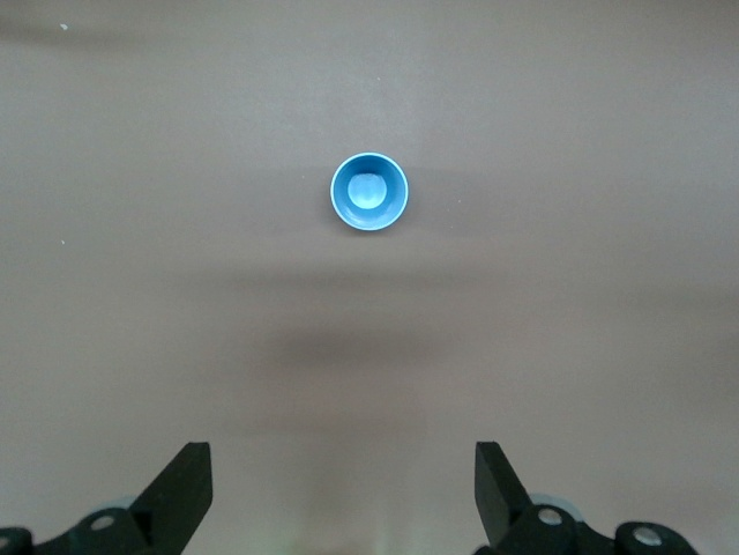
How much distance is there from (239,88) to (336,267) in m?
0.24

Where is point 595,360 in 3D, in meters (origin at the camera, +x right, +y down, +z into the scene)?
(0.314, 0.110, 0.629)

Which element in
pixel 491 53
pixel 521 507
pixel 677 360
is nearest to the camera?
pixel 521 507

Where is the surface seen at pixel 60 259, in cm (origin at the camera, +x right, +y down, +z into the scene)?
(-39.6, -2.9, 56.2)

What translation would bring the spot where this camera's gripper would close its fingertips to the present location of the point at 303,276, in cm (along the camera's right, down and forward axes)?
(-8.1, -7.0, 41.9)

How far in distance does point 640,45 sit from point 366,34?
0.33m

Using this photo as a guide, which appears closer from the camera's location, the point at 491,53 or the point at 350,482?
the point at 491,53

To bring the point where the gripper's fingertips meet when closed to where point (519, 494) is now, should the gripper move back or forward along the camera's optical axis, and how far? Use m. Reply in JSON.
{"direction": "back", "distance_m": 0.049}

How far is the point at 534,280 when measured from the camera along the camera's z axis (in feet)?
1.96

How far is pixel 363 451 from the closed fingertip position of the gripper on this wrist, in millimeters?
514

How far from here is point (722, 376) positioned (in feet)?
2.12

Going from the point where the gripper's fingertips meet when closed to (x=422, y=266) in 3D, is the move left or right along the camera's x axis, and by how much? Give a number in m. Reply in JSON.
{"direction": "right", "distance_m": 0.074}

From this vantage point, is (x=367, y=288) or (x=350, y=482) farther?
(x=350, y=482)

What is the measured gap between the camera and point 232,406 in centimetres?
62.0

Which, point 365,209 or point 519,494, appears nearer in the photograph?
point 519,494

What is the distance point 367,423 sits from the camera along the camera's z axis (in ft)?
2.08

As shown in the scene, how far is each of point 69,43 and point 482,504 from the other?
0.63 m

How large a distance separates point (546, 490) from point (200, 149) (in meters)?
0.68

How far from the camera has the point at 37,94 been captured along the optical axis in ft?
1.70

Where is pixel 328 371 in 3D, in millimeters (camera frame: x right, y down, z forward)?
(-61, 122, 615)

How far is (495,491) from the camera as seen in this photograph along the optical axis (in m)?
0.12

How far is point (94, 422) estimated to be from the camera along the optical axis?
61.6 cm

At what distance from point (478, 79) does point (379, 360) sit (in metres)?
0.38

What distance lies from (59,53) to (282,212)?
305mm

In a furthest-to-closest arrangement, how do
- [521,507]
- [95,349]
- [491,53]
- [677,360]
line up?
[677,360], [95,349], [491,53], [521,507]

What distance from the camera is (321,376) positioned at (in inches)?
24.23

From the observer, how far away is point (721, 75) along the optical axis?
54.7cm
